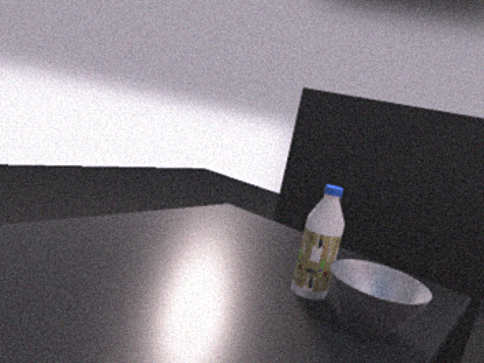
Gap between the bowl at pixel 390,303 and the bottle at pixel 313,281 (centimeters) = 1.4
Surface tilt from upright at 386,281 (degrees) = 26
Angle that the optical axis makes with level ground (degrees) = 10
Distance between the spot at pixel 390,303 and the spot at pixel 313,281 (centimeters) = 16.7
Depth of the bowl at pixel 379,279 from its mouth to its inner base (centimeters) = 7.4
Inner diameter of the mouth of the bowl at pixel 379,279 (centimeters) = 15.4
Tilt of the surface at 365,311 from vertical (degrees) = 29
